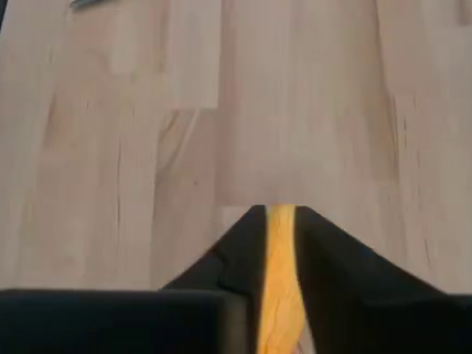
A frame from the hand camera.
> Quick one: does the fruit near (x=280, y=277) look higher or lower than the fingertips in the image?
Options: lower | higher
lower
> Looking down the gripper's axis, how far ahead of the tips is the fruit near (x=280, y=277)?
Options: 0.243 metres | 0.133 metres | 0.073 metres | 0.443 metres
0.073 metres
